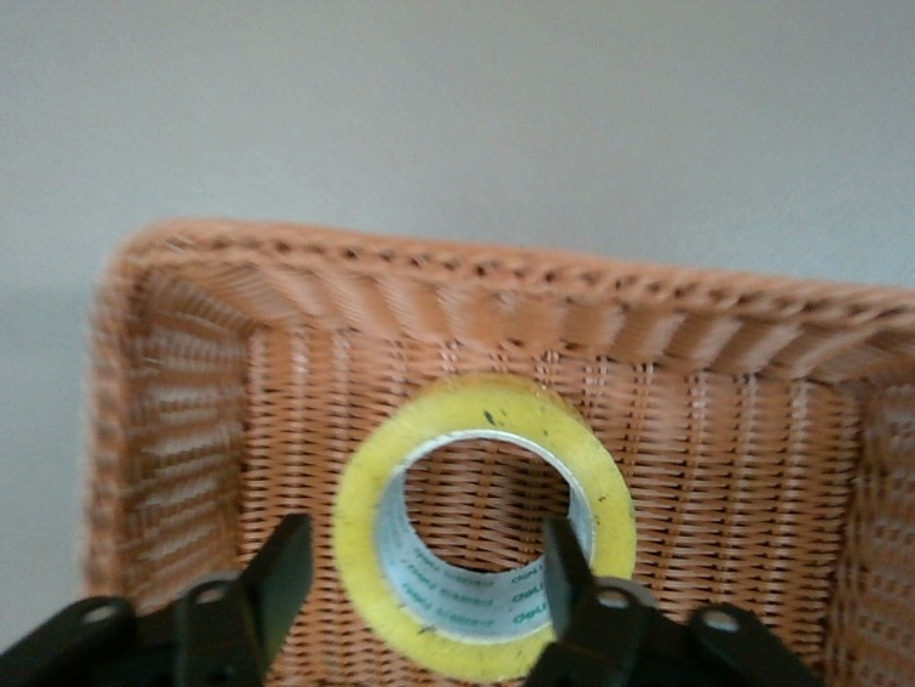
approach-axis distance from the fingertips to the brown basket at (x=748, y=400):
8.5 centimeters
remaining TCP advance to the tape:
5.1 centimeters
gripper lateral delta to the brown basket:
13.8 centimeters to the right
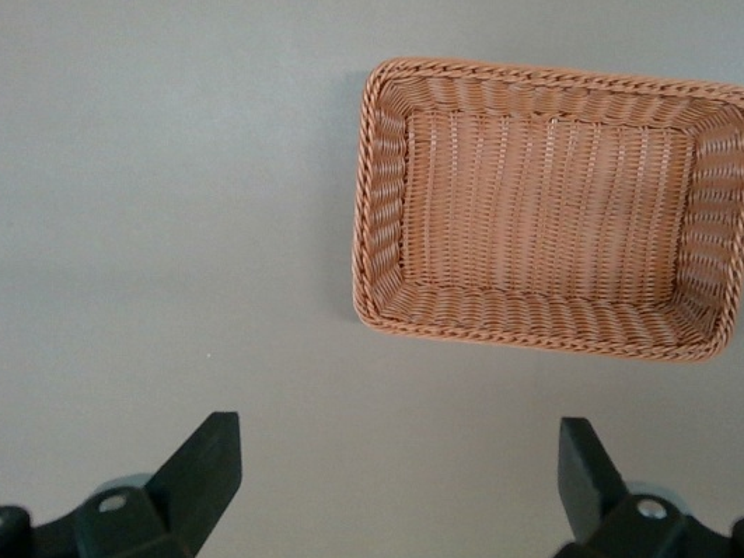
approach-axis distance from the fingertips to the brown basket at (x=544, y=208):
37.7 centimeters
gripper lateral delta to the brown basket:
11.8 centimeters to the right
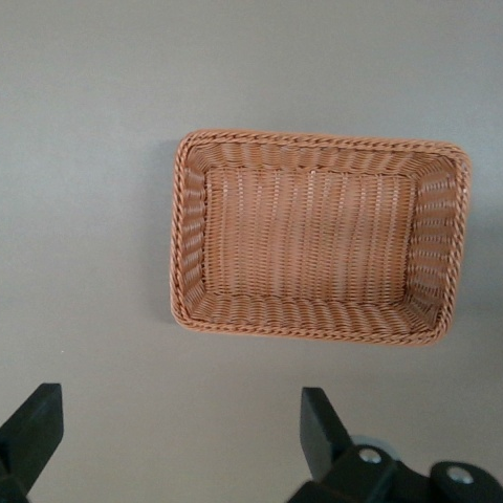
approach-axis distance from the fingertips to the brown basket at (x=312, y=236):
38.8 centimeters
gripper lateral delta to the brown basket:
15.1 centimeters to the right
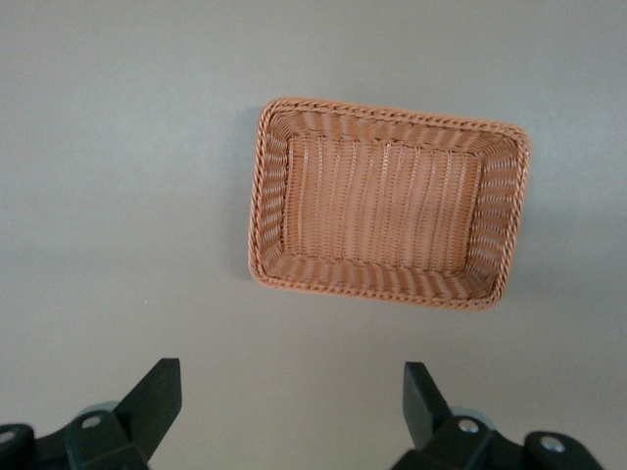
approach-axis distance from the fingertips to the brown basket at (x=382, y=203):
39.2 centimeters
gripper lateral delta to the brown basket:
10.5 centimeters to the right
